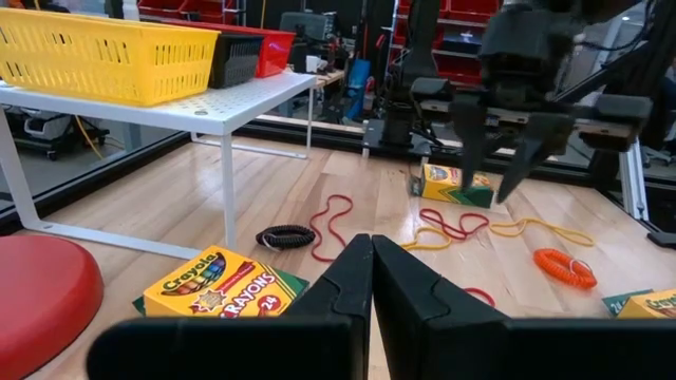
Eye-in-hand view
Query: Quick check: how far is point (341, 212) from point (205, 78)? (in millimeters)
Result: It's about 213mm.
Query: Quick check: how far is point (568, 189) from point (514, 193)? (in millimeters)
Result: It's about 120mm.
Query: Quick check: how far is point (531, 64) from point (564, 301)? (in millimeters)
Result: It's about 216mm.
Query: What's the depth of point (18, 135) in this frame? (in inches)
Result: I'd estimate 88.6in.
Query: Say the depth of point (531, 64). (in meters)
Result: About 0.265m.
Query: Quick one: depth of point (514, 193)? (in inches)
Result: 21.4in, roughly.
